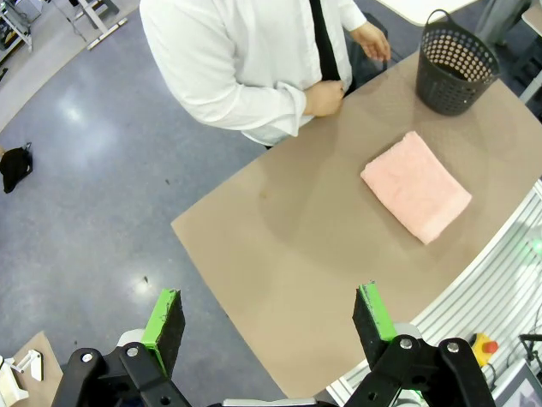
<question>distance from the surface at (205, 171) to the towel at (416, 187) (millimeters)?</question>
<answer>1396 millimetres</answer>
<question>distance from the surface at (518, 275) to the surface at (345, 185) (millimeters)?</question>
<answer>687 millimetres</answer>
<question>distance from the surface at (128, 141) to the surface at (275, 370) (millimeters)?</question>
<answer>1906 millimetres</answer>
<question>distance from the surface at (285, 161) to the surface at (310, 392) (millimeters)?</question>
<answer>614 millimetres</answer>
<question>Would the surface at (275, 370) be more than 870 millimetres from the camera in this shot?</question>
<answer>No</answer>
